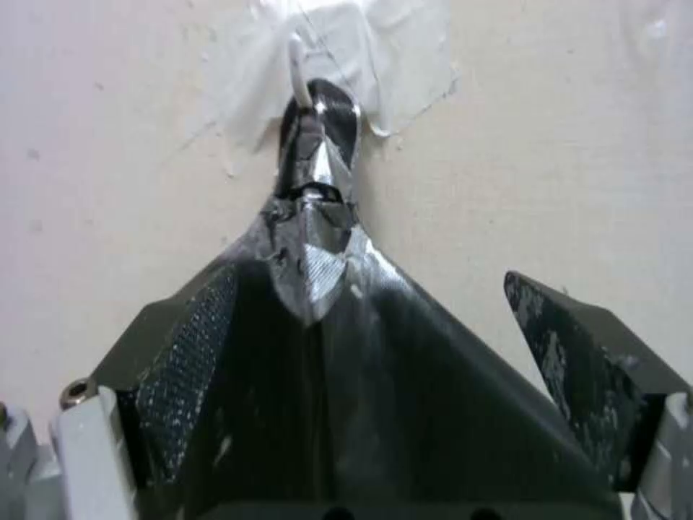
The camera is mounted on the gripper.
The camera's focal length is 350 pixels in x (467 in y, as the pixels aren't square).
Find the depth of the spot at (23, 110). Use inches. 10.5 inches.
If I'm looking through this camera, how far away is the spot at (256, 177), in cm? 21.4 centimeters.
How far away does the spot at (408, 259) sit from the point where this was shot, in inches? 7.5 inches.
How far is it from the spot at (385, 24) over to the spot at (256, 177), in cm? 9.8 centimeters.
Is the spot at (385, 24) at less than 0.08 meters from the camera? No.
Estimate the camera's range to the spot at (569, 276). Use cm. 16.8 centimeters.
